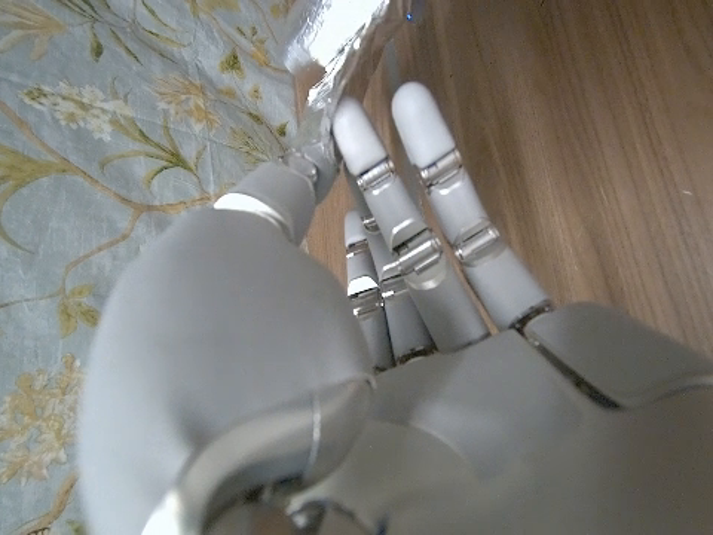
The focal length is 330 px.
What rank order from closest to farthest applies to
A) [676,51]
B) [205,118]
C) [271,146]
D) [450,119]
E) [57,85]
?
[676,51] → [450,119] → [57,85] → [205,118] → [271,146]

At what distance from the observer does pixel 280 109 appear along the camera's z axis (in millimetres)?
671

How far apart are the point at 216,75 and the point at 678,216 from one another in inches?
26.29

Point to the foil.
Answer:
(336, 43)

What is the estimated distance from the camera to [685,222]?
22.9 cm

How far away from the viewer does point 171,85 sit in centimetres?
53.6

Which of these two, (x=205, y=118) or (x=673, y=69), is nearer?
(x=673, y=69)

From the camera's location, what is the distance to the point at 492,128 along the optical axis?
1.154ft

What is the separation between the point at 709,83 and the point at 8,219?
0.616 m

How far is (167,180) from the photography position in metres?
0.476

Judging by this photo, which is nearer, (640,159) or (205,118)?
(640,159)

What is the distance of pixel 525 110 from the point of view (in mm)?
326

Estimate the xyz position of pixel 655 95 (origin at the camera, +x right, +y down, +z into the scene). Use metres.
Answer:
(0.235, -0.124, 0.248)

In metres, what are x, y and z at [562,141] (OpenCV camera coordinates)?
(0.191, -0.107, 0.297)

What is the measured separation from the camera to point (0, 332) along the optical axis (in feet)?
1.044

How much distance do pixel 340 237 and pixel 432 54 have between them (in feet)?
0.886

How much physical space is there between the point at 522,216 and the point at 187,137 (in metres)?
0.482

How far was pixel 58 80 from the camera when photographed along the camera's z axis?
1.432 feet
